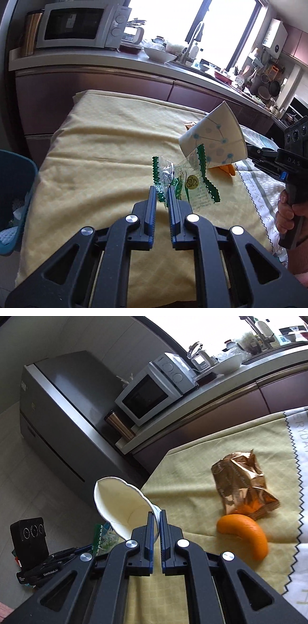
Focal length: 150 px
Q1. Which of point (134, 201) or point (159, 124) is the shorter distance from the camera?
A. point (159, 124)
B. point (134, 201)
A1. B

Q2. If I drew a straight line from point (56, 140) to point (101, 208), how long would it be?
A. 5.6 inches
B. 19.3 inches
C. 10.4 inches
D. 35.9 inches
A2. A

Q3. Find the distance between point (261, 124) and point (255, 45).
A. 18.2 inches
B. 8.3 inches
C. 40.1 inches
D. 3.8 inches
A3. C

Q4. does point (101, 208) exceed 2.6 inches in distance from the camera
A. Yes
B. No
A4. A

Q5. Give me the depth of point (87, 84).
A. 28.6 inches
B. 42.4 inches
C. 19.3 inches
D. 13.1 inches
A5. C

